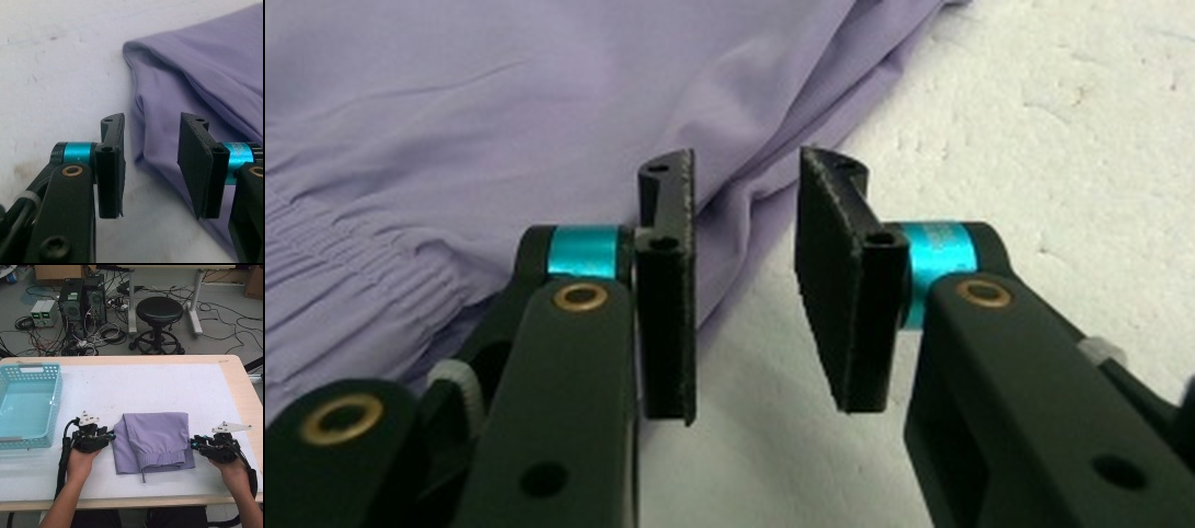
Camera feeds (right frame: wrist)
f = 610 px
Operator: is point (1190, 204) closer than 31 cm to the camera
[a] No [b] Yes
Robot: [b]
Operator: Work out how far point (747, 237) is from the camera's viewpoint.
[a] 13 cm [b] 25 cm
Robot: [a]
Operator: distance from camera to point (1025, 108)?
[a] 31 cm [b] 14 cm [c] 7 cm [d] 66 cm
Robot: [b]
